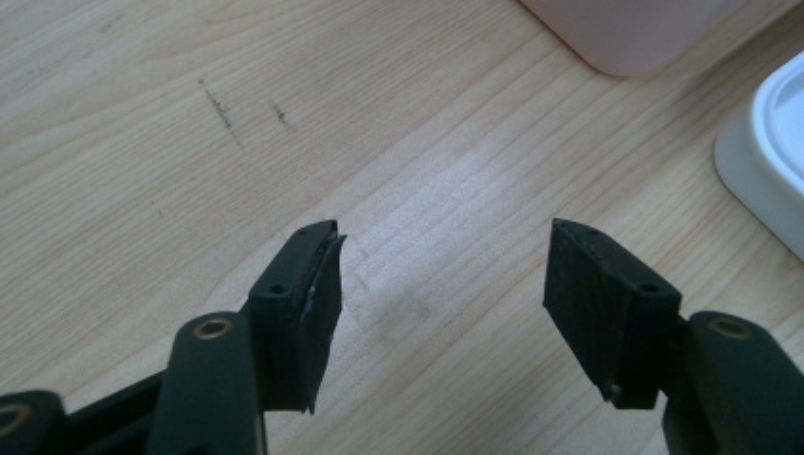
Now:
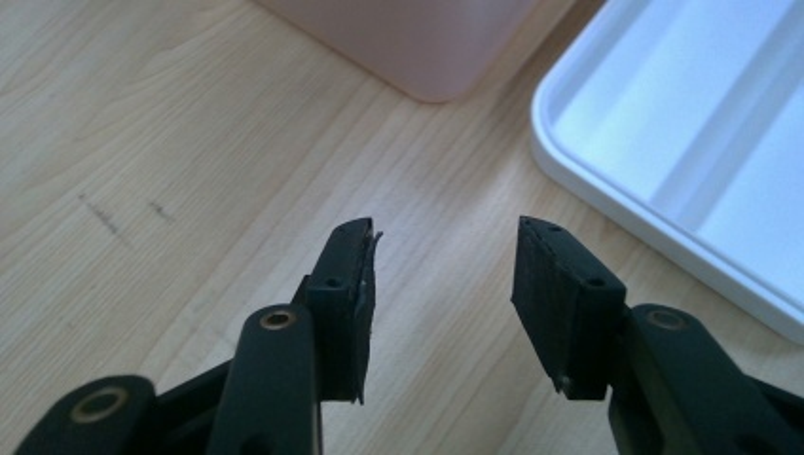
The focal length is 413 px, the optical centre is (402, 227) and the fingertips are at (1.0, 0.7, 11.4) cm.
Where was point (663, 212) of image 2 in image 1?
out of view
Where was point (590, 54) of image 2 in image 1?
out of view
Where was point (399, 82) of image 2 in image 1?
[579, 45]
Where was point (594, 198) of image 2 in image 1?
[793, 225]
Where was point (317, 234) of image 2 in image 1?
[451, 185]
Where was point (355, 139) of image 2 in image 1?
[514, 94]
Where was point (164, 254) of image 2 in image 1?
[276, 164]
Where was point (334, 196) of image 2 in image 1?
[478, 149]
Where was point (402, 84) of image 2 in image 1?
[583, 48]
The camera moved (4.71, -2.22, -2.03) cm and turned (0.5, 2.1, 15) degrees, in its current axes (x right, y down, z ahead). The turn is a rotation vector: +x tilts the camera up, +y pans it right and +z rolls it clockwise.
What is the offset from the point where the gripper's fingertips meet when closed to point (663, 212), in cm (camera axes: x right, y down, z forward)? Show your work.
Match in image 1: out of view, so can't triangulate
Estimated depth: about 17.5 cm
Right of the camera = (x - centre x) * depth / focal length = (663 - 402) * 17.5 / 413 = 11.1 cm
Down from the camera = (y - centre y) * depth / focal length = (212 - 227) * 17.5 / 413 = -0.6 cm
From the fingertips = (right, down, depth) - fingertips = (11.1, -0.6, 17.5) - (1.0, 0.7, 11.4) = (10.1, -1.3, 6.1) cm
Between the fingers? no
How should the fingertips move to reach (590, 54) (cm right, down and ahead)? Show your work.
Match in image 1: out of view, so can't triangulate
Estimated depth: about 18.5 cm
Right of the camera: about 8.5 cm
Down from the camera: about -7.9 cm
From the fingertips = (right, down, depth) - fingertips = (8.5, -7.9, 18.5) - (1.0, 0.7, 11.4) = (7.5, -8.6, 7.1) cm
Between the fingers? no
